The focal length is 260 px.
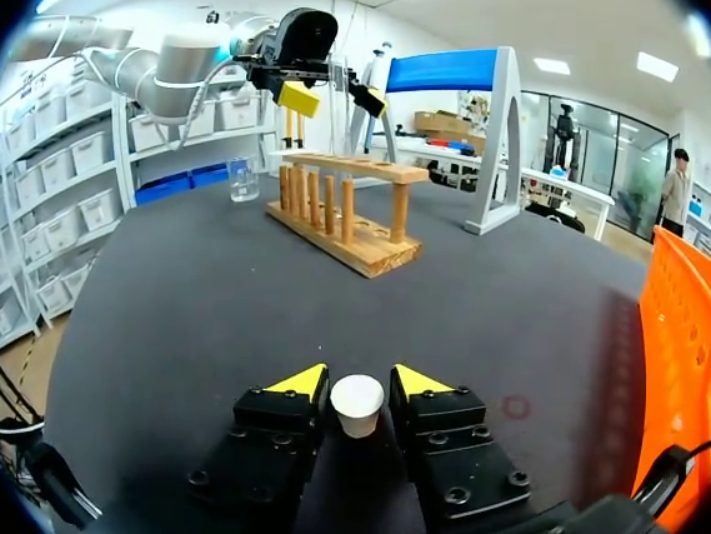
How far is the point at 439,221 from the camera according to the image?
34.4 centimetres

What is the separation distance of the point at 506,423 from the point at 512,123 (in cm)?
39.0

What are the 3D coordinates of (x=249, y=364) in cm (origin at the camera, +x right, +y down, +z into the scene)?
(-6.2, 5.6, 13.6)

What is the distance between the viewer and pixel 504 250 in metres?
0.266

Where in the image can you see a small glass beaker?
(244, 181)

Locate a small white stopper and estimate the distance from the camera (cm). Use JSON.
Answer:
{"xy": [356, 405], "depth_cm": 8.9}

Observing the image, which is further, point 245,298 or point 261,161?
point 261,161

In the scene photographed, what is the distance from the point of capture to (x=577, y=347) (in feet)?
0.426

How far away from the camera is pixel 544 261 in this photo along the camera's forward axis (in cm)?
24.2

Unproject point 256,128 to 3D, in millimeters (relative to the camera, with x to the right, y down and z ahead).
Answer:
(-707, -990, 1602)

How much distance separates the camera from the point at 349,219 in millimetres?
235

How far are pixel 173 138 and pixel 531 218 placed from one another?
78.73 inches

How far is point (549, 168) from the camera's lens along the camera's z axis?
7.489 feet

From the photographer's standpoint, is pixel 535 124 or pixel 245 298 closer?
pixel 245 298

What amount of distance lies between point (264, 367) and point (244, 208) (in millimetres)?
353

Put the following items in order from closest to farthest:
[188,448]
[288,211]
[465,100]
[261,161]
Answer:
[188,448] < [288,211] < [261,161] < [465,100]

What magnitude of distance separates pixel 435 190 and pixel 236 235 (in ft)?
1.315

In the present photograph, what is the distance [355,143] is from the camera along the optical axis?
1.549ft

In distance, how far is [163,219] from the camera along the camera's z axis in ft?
1.322
